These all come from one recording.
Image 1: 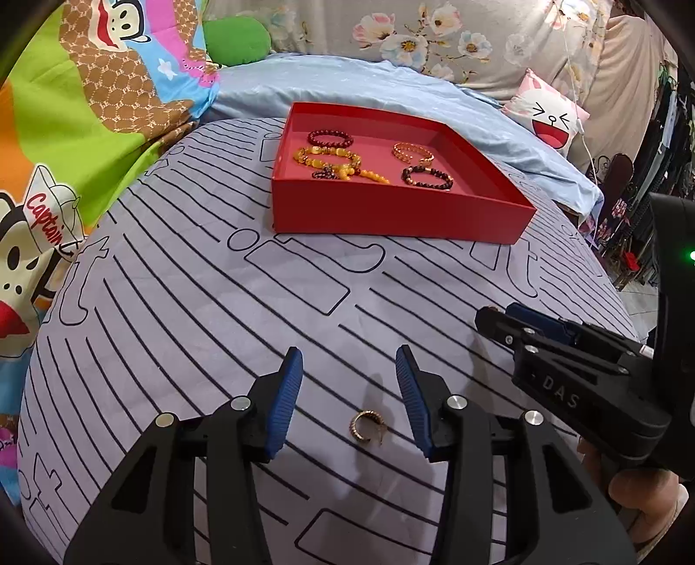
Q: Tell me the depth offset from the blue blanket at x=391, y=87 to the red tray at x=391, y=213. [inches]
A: -15.4
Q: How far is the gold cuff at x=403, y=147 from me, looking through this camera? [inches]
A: 13.9
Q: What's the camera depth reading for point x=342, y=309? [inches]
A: 6.6
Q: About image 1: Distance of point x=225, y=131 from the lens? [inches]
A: 13.1
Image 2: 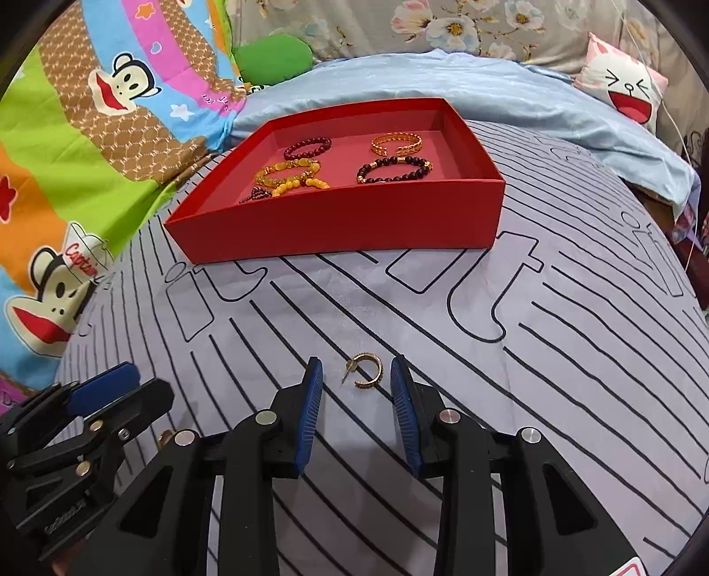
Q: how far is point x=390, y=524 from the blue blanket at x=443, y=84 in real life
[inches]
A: 24.5
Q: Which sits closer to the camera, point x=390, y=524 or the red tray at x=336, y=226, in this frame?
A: point x=390, y=524
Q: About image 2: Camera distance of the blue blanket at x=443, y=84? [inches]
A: 15.6
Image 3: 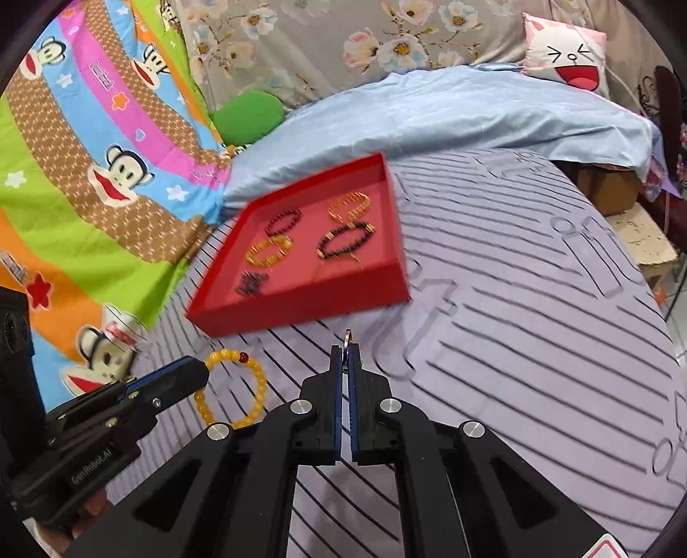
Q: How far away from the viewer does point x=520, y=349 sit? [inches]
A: 6.1
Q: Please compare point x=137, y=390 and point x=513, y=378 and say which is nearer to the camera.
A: point x=137, y=390
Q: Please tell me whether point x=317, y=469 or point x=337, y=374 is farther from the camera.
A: point x=317, y=469
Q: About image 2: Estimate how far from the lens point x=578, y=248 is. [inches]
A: 5.9
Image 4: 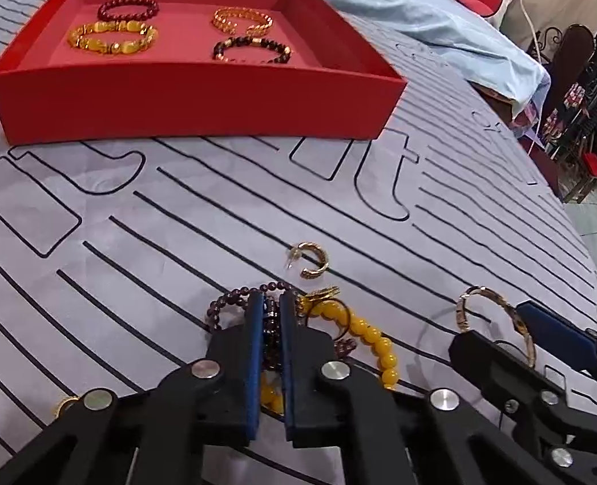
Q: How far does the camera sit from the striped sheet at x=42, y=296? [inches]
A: 4.6
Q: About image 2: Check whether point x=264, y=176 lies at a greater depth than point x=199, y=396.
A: yes
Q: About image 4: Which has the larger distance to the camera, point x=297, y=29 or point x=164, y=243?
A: point x=297, y=29
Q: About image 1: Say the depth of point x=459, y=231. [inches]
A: 8.7
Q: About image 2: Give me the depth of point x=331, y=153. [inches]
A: 11.7
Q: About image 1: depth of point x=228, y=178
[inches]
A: 9.6
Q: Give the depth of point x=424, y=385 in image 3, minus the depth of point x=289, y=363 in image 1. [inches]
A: 2.6
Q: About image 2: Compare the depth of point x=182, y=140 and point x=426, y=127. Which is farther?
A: point x=182, y=140
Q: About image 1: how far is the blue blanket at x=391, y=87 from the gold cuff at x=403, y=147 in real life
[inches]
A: 16.2
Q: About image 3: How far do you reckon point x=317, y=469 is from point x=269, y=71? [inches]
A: 54.9
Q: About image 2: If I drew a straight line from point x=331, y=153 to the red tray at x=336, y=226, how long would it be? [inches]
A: 7.4
